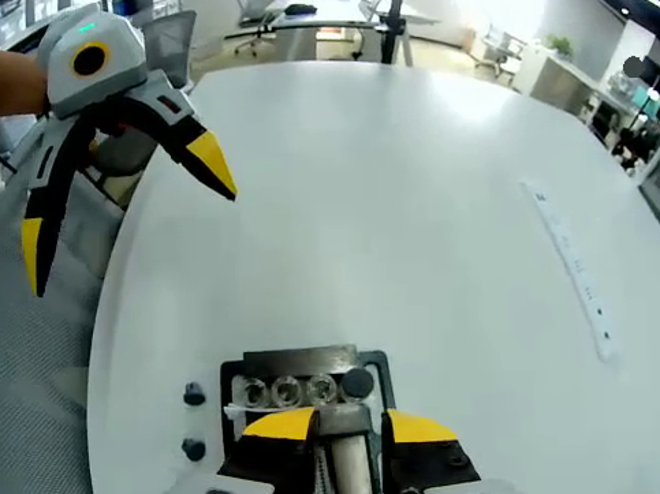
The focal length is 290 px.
[INFO] camera-to-surface at column 446, row 212 distance: 32.8 cm
[INFO] camera-to-surface at column 428, row 29 distance: 321.2 cm
[INFO] camera-to-surface at column 473, row 219 distance: 32.7 cm
[INFO] camera-to-surface at column 459, row 96 distance: 55.2 cm
[INFO] camera-to-surface at column 504, row 81 distance: 284.2 cm
[INFO] camera-to-surface at column 398, row 157 distance: 38.3 cm
